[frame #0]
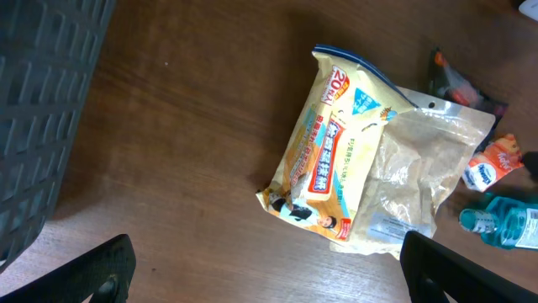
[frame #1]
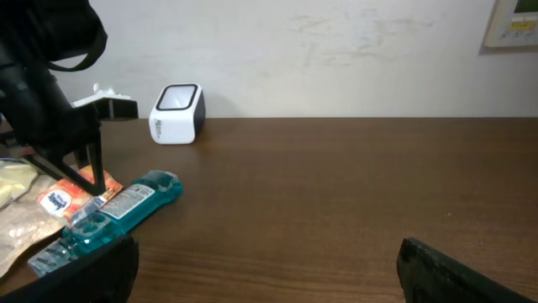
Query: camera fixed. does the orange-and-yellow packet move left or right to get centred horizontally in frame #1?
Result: right
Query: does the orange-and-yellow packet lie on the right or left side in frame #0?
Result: right
